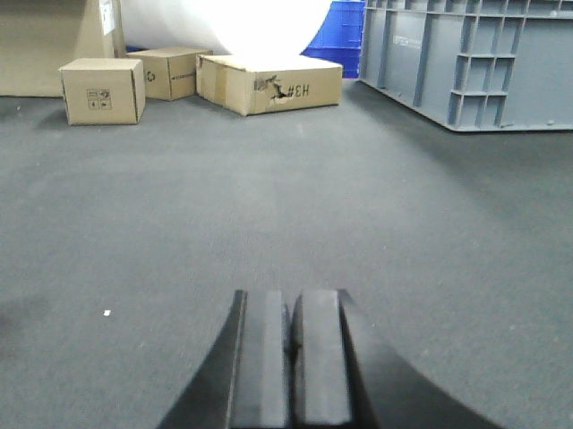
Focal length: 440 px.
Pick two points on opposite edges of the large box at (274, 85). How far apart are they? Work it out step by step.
Actual size ≈ 34.0 cm
Opposite edges: (197, 85), (340, 85)
Apparent size = 340 - 197 = 143 px
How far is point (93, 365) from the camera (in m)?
0.30
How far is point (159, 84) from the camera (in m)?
1.02
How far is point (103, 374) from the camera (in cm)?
29.2
